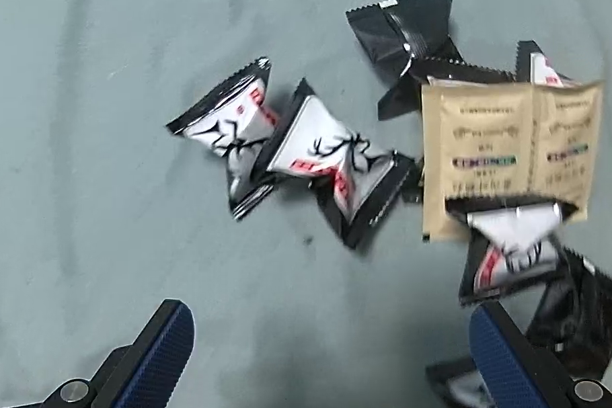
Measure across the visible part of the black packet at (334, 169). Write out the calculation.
True size ≈ 6.2 cm
Edge pixels: (276, 127), (388, 208)
Size in the image = sqrt((388 - 276)^2 + (208 - 127)^2) = 138 px
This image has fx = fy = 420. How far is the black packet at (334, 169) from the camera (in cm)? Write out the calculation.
Distance from the camera = focal length * true size / size in the image = 420 * 6.2 / 138 = 18.9 cm
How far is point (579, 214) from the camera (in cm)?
18.4
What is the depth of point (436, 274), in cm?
18.6
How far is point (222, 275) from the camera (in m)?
0.19
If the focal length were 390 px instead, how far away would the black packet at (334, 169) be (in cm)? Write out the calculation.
Distance from the camera = focal length * true size / size in the image = 390 * 6.2 / 138 = 17.5 cm
